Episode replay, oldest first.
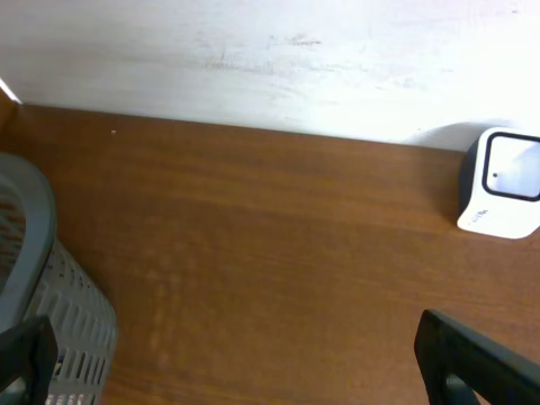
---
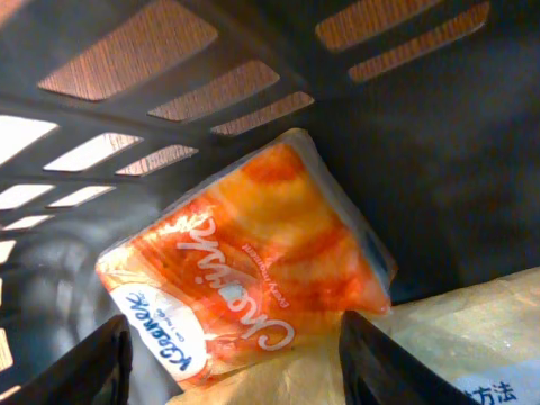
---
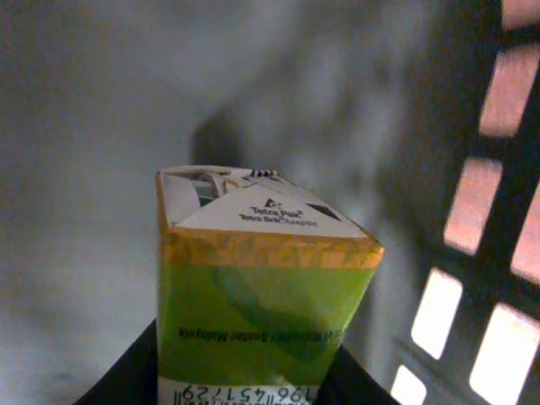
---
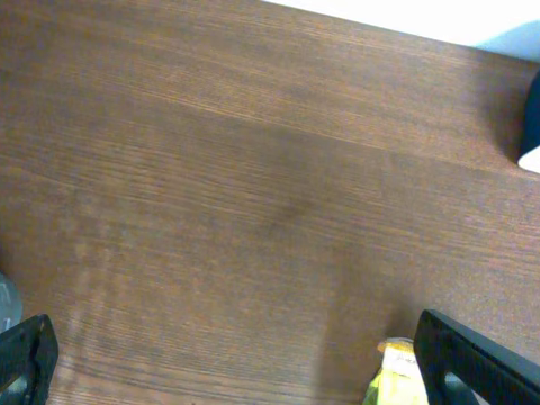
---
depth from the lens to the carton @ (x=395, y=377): 299 mm.
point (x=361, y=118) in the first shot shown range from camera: 572 mm.
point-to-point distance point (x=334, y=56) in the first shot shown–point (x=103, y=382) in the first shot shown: 493 mm.
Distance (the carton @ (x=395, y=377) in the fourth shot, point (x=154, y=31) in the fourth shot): 408 mm.
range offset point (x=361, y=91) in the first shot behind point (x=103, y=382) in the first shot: 119 mm.
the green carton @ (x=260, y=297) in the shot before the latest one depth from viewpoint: 57 mm.
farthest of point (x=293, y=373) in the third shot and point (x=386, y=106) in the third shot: Point (x=386, y=106) in the third shot.
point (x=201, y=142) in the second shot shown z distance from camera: 103 mm.
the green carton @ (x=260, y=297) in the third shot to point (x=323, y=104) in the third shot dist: 78 mm.
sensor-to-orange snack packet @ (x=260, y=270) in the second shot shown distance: 93 mm.
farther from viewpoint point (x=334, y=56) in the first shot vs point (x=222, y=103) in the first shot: Point (x=222, y=103) in the first shot.
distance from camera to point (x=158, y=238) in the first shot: 520 mm.
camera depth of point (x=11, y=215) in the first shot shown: 291 mm.
